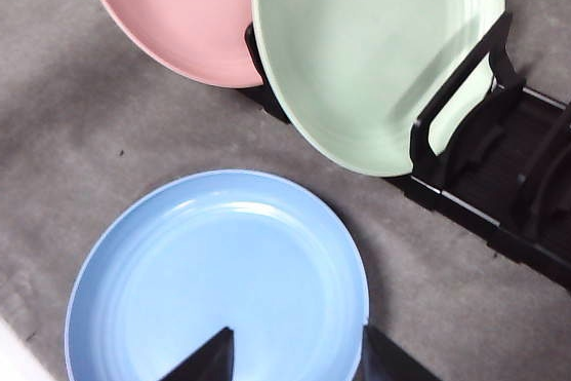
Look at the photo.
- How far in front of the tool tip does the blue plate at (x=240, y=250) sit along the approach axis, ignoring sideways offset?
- 20.1 centimeters
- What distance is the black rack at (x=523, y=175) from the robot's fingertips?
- 18.1 centimeters
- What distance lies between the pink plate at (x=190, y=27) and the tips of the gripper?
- 31.6 centimeters
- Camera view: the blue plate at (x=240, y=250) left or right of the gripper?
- left
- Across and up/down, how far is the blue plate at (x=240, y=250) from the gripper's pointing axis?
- left: 4.0 centimeters / down: 6.1 centimeters
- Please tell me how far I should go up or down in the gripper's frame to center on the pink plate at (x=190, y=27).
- up: 8.9 centimeters
